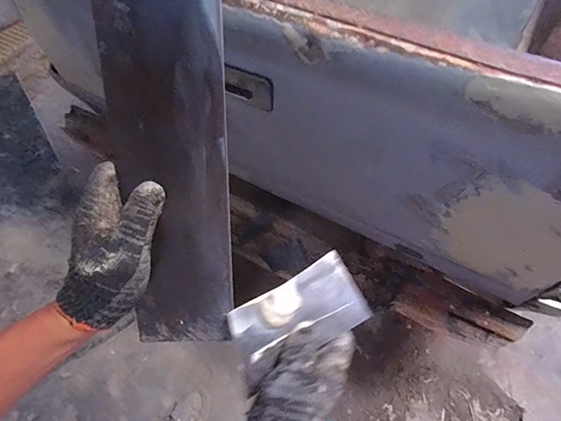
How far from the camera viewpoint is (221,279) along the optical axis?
0.335 m

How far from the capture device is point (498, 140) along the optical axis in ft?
1.672

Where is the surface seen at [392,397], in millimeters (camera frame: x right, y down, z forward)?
(407, 681, 1367)

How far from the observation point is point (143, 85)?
27.7 centimetres

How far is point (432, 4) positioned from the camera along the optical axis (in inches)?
49.45

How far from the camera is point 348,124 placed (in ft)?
2.229

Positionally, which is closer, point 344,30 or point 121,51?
point 121,51

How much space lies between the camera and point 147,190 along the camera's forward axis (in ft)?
0.951

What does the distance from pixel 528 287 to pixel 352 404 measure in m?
0.863

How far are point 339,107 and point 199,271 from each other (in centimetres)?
44.2

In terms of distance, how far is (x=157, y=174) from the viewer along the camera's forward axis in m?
0.299

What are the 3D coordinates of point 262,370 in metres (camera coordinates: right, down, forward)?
(-0.016, 0.140, 0.328)

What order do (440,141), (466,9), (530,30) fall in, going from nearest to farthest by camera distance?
(440,141) → (530,30) → (466,9)

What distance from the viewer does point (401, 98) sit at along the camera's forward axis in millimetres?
585

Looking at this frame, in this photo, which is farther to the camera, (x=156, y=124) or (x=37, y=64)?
(x=37, y=64)

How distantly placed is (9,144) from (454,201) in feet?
6.257

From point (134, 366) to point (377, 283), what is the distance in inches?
35.25

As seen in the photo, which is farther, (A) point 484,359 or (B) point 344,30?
(A) point 484,359

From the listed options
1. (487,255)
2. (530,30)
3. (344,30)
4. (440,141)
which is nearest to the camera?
(344,30)

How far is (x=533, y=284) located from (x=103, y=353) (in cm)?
130.5

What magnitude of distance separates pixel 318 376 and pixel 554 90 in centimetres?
41.3

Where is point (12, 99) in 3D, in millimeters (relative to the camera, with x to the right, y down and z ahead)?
(-1388, -576, 1945)

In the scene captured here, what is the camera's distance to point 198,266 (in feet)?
1.091
